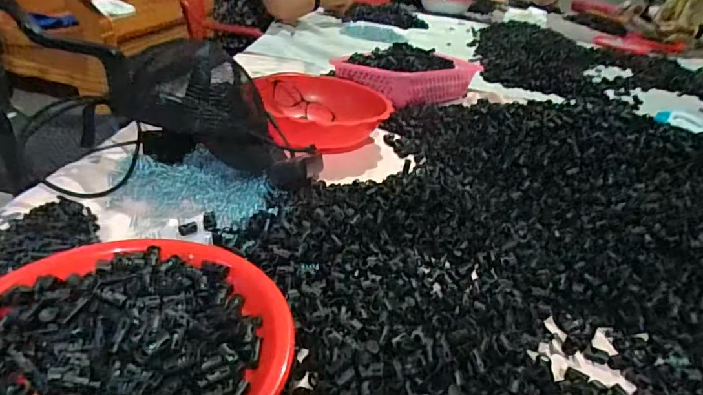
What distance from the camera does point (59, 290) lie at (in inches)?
16.36

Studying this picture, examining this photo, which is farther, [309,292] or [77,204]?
[77,204]

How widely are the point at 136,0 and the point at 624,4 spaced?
2173 mm

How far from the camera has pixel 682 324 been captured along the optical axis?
1.594 feet

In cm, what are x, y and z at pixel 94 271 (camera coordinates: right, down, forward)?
(-23.1, 6.7, 44.4)

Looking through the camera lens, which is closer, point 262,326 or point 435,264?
point 262,326

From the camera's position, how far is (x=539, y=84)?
1214 mm

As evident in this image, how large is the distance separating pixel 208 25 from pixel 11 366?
129.5 centimetres

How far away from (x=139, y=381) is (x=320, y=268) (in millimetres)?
194

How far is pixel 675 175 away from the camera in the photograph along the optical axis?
0.682 meters

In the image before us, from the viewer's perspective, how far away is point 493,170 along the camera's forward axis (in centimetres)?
74.1

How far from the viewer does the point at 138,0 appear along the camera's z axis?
2.264 metres

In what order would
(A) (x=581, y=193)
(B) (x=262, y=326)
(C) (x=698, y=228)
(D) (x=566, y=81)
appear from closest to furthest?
1. (B) (x=262, y=326)
2. (C) (x=698, y=228)
3. (A) (x=581, y=193)
4. (D) (x=566, y=81)

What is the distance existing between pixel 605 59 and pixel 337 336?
147.9cm

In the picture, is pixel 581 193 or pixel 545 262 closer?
pixel 545 262

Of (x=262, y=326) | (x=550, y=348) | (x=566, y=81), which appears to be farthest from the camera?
(x=566, y=81)

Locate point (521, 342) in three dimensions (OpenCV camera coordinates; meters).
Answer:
(0.156, 0.133, 0.452)

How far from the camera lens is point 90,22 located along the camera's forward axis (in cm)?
165.5

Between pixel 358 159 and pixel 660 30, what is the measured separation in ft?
5.518

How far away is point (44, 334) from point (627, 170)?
70.6 cm

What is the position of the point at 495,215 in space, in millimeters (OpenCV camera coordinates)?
(181, 23, 619)

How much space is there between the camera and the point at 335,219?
0.535m

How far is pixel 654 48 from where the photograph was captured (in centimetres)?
184.3
